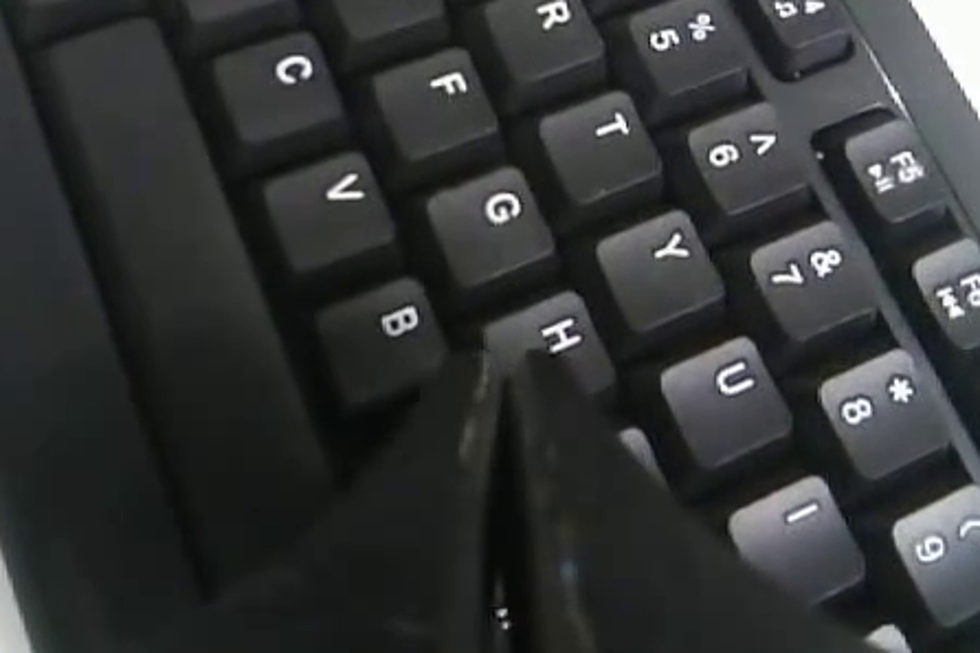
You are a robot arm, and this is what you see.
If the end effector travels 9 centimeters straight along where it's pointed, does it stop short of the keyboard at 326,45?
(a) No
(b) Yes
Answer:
(a) No
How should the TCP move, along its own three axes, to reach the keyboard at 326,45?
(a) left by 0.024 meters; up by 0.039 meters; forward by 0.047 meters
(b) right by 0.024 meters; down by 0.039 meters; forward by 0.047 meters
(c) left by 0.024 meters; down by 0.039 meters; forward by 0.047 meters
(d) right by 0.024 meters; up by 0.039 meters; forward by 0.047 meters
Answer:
(a) left by 0.024 meters; up by 0.039 meters; forward by 0.047 meters
